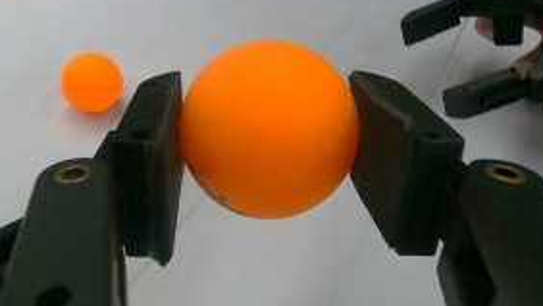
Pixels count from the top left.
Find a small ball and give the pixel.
column 91, row 83
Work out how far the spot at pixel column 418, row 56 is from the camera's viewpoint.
About 37.6 cm
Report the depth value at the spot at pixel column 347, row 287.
About 22.7 cm
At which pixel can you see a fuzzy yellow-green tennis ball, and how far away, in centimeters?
The camera can't see the fuzzy yellow-green tennis ball from here.
